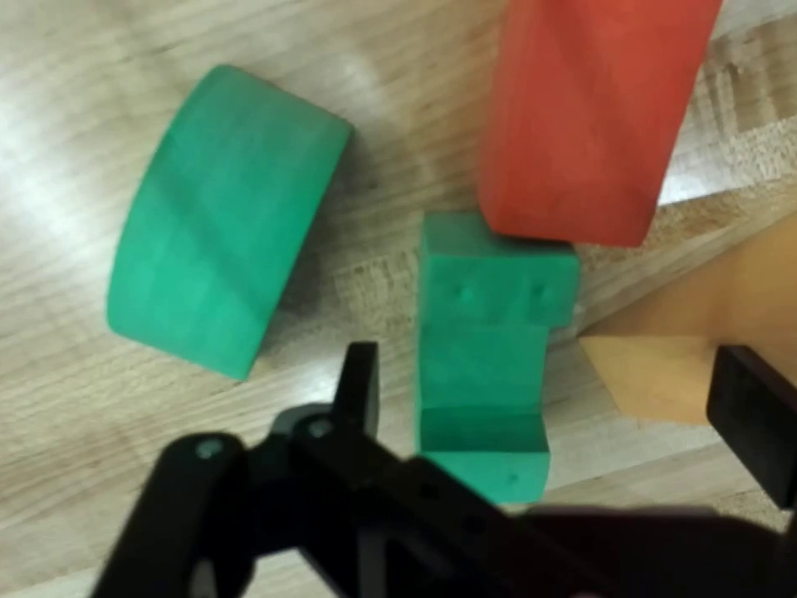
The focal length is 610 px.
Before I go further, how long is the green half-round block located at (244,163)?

~7.3 cm

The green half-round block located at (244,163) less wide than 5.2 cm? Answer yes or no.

Yes

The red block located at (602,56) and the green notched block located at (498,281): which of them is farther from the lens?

The green notched block

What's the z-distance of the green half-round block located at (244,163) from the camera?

~13.9 cm

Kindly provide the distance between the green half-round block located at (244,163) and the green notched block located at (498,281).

~6.5 cm

